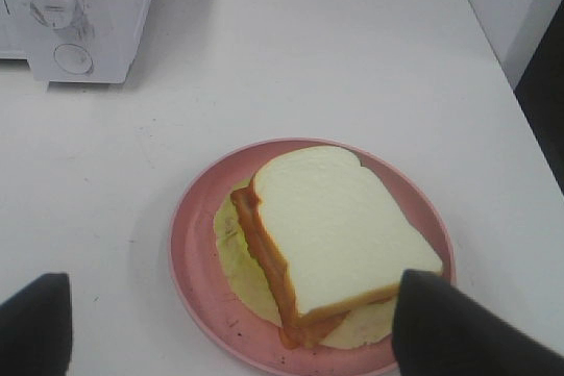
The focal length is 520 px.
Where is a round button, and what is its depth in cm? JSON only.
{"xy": [72, 57], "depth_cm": 50.6}
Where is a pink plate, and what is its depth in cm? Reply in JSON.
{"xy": [231, 326], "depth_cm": 36.9}
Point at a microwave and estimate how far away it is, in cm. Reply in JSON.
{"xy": [63, 6], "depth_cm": 44.8}
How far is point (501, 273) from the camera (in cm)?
40.3
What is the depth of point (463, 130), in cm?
50.8
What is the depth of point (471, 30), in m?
0.619
